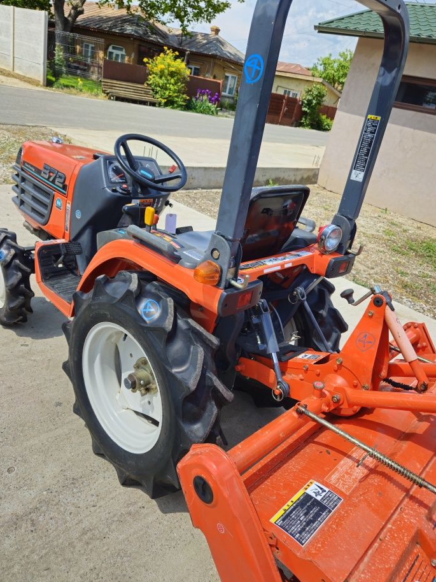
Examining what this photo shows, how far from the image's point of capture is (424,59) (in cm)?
894

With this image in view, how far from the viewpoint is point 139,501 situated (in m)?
2.14

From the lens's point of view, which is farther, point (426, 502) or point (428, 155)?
point (428, 155)

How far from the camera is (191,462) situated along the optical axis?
5.05ft

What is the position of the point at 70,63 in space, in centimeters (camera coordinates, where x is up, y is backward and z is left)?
(1048, -2096, 680)

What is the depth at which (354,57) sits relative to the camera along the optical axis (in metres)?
9.75

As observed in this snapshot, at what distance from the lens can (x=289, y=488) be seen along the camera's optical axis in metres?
1.66

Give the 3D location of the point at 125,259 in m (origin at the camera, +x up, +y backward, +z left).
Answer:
(0.15, -2.18, 0.44)

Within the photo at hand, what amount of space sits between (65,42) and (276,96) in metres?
12.9

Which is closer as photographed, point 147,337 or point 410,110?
point 147,337

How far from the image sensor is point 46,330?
3273 millimetres

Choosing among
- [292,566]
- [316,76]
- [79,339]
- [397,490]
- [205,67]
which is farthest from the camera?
[316,76]

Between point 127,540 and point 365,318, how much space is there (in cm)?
137

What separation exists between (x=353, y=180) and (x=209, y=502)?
1.58 m

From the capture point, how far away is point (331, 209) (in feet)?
29.3

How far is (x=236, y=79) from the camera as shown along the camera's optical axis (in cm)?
3331

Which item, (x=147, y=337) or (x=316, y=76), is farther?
(x=316, y=76)

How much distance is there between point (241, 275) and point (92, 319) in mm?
763

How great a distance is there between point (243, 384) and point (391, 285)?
11.3ft

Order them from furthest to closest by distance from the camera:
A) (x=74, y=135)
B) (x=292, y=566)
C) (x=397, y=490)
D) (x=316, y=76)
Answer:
(x=316, y=76) > (x=74, y=135) > (x=397, y=490) > (x=292, y=566)

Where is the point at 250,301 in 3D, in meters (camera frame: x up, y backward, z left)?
(-0.04, -1.80, -0.13)

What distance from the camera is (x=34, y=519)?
196 cm

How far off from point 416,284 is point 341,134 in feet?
18.5
